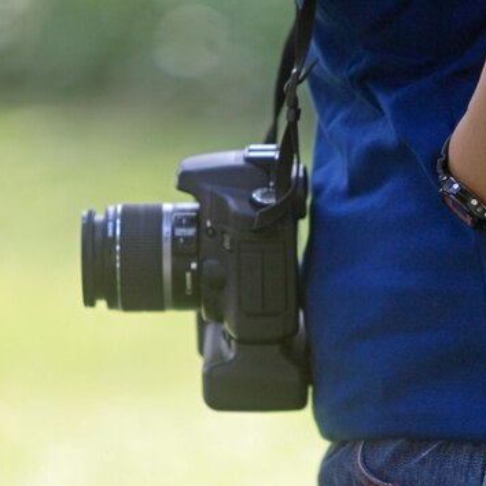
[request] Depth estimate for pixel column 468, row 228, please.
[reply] 126.0 cm.
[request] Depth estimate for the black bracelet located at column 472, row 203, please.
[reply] 123.8 cm.
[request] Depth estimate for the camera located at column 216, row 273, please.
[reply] 139.7 cm.
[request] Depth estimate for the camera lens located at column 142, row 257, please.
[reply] 142.3 cm.
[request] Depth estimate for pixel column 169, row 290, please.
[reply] 142.7 cm.
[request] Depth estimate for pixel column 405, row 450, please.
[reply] 128.5 cm.
